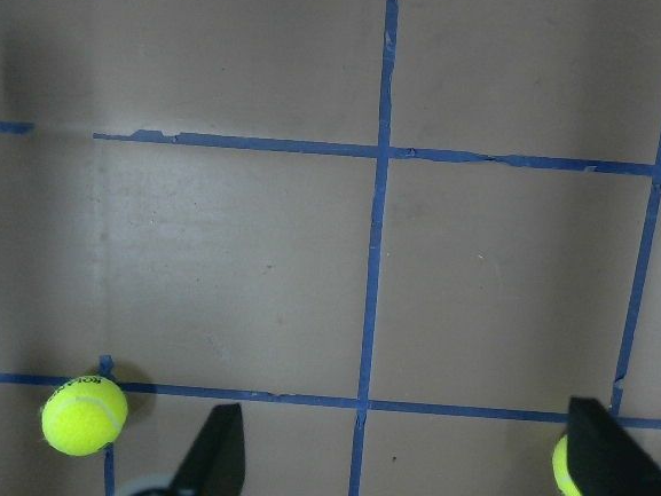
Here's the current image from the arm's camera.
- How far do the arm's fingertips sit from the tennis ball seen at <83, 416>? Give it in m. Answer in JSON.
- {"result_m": 0.397}
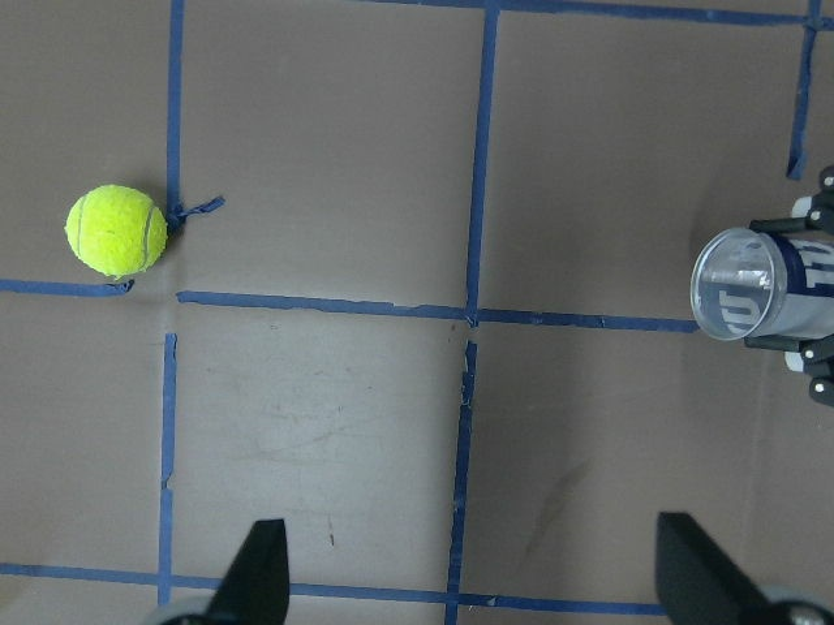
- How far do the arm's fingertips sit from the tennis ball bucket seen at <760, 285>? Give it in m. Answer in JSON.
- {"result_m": 0.295}
